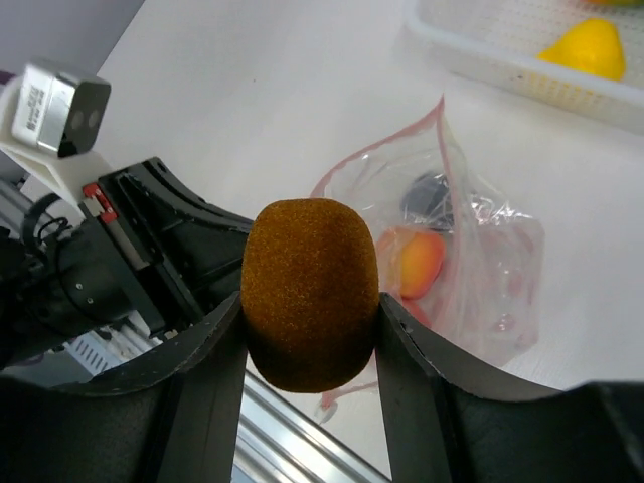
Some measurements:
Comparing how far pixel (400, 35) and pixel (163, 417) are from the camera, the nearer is pixel (163, 417).
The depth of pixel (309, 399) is 18in.
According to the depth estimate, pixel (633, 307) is 15in from the camera.
